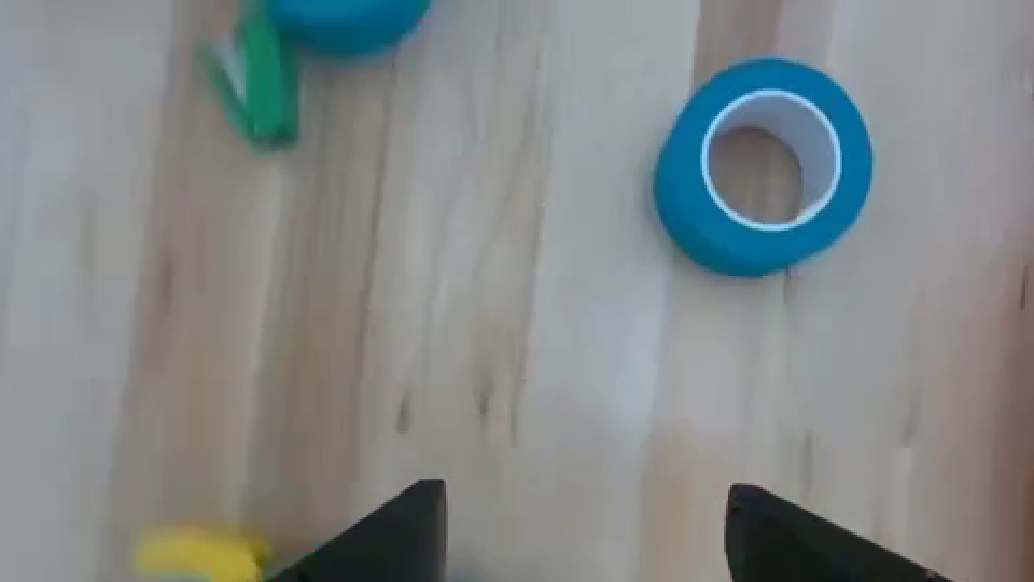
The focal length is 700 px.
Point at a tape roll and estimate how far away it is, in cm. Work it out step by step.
Position in the image: (772, 95)
Edges: (660, 217), (860, 116)
Apparent size = sqrt((860 - 660)**2 + (217 - 116)**2) = 224 px
Physical size ~ 6.4 cm
Distance from the camera = focal length * physical size / apparent size = 700 * 6.4 / 224 = 20.0 cm
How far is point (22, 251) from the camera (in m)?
0.231
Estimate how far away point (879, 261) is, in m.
0.231
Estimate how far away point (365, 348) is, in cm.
23.1
